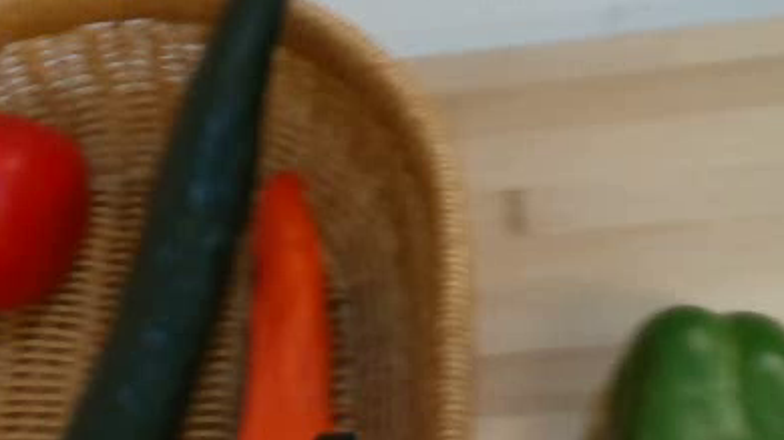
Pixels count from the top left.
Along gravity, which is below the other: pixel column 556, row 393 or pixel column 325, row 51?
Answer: pixel column 556, row 393
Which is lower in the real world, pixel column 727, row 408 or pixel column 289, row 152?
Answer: pixel column 289, row 152
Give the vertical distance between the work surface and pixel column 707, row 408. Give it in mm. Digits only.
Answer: 61
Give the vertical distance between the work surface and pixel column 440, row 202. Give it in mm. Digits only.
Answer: 86
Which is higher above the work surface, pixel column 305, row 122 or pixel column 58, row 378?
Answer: pixel column 305, row 122
